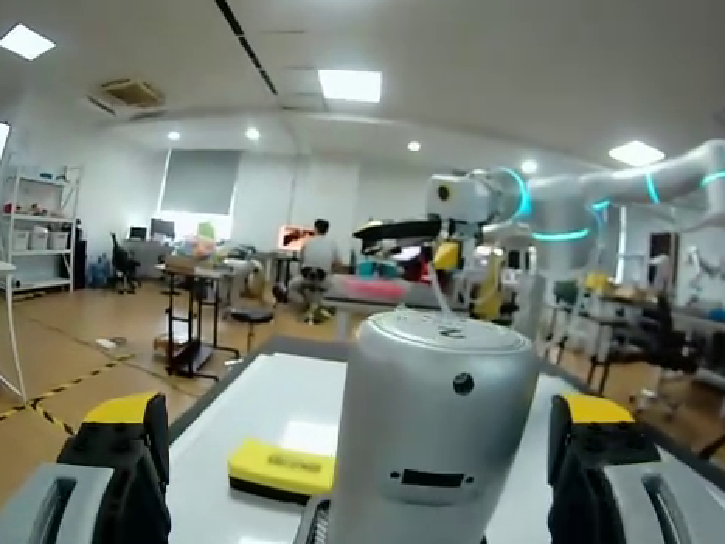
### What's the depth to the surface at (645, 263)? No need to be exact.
~388 cm

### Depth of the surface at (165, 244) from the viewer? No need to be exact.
~468 cm

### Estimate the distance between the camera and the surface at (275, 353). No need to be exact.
~61 cm

